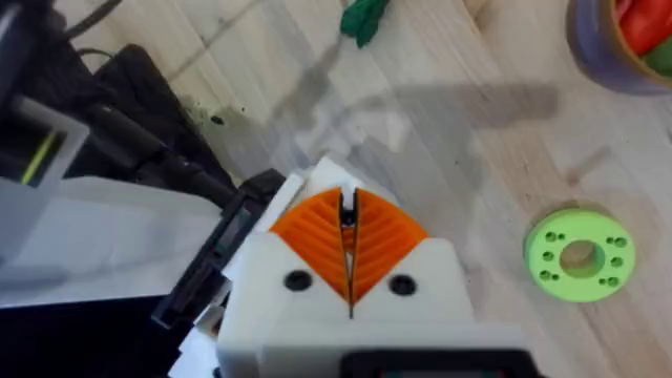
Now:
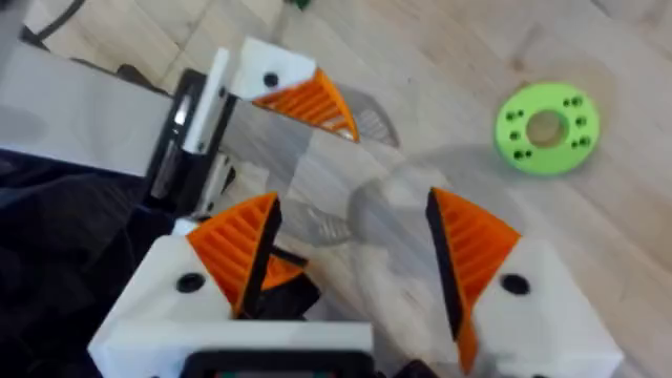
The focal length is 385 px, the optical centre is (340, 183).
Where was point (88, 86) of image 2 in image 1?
[126, 225]
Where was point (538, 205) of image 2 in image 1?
[544, 318]
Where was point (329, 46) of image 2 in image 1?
[380, 98]
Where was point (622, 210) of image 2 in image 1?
[620, 344]
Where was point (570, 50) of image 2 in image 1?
[630, 184]
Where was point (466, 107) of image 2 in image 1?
[507, 207]
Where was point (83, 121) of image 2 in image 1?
[110, 261]
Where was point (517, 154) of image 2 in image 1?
[543, 273]
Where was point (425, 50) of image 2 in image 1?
[483, 137]
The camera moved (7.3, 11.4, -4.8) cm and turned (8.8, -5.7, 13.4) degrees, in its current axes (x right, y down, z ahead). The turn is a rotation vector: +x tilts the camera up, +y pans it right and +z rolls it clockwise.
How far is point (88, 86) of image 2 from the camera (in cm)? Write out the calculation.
In image 1: (126, 225)
Lens distortion: small
Corrected for the turn = (126, 225) rotated by (-8.8, 5.7, -13.4) degrees = (188, 327)
Shift in y = 327 − 86 = 241 px
Pixels from centre = 327 − 183 = 144 px
Depth = (focal length × move down − pixels from centre × move ahead) ÷ shift = (385 × 11.4 − 144 × (-4.8)) ÷ 241 = (4389 − (-691.2)) ÷ 241 = 5080.2 ÷ 241 = 21.1 cm
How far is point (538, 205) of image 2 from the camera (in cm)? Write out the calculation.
In image 1: (544, 318)
Lens distortion: small
Corrected for the turn = (544, 318) rotated by (-8.8, 5.7, -13.4) degrees = (648, 336)
Shift in y = 336 − 205 = 131 px
Pixels from centre = 336 − 183 = 153 px
Depth = (focal length × move down − pixels from centre × move ahead) ÷ shift = (385 × 11.4 − 153 × (-4.8)) ÷ 131 = (4389 − (-734.4)) ÷ 131 = 5123.4 ÷ 131 = 39.1 cm
